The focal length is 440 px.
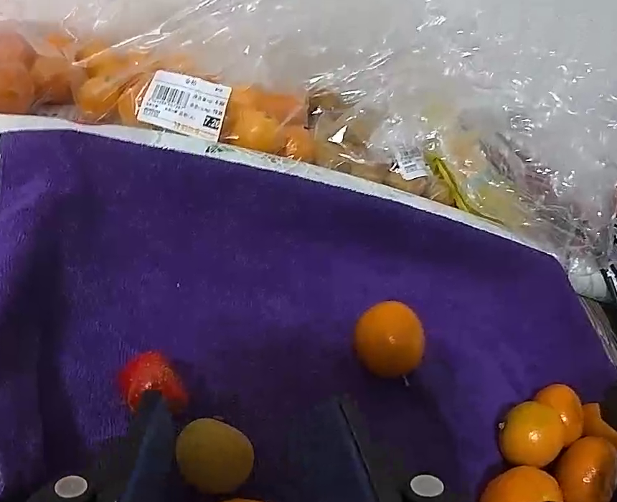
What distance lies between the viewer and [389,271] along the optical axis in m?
0.25

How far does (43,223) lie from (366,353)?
0.14 m

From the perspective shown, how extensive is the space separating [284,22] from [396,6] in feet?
0.29

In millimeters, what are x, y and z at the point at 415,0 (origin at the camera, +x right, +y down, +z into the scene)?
(86, -190, 292)

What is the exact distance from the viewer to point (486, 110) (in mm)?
320

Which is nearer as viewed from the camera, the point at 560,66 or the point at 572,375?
the point at 572,375

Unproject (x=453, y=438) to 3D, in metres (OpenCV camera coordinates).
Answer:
(0.070, 0.086, 0.187)

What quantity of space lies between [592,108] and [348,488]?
0.39m

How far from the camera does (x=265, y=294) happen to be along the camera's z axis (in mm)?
203

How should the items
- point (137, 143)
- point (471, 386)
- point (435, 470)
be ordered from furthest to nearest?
point (471, 386) > point (137, 143) > point (435, 470)

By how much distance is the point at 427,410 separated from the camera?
19.3 cm

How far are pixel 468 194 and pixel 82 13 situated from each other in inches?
11.47

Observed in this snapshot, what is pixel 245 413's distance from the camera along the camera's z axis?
0.518 ft

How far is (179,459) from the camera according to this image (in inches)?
4.83

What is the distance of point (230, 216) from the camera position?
21.2 cm

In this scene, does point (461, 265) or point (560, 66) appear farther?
point (560, 66)

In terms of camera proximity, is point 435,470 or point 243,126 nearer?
point 435,470

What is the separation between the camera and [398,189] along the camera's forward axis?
0.27m

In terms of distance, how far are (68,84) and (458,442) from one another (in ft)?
1.03

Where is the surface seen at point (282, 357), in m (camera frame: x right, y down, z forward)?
(-0.011, 0.045, 0.183)

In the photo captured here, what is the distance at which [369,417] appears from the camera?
7.04 inches

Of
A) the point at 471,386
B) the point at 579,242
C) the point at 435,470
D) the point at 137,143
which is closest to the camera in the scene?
the point at 435,470

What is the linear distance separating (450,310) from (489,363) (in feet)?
0.13
